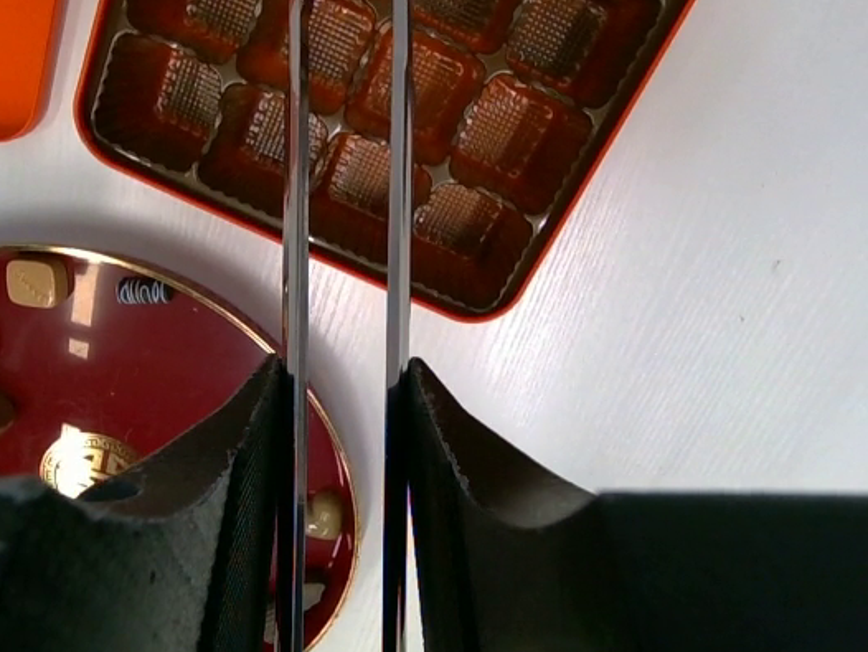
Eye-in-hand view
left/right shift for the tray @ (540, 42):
right 8 centimetres
